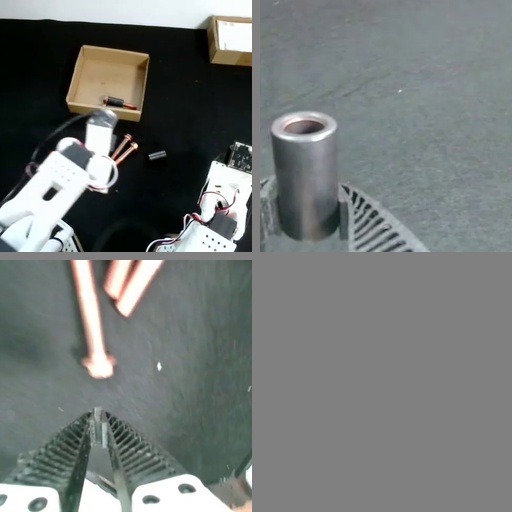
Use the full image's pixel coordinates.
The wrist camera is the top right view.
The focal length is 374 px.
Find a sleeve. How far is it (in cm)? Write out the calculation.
Position in the image: (303, 164)
Edge pixels: (302, 111), (306, 239)
Size in the image = √((306 - 302)² + (239 - 111)²) = 128 px
Physical size ≈ 4.1 cm
Depth = focal length · physical size / size in the image = 374 · 4.1 / 128 = 12.0 cm
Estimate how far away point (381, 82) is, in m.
0.237
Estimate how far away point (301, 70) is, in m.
0.232
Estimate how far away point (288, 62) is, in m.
0.234
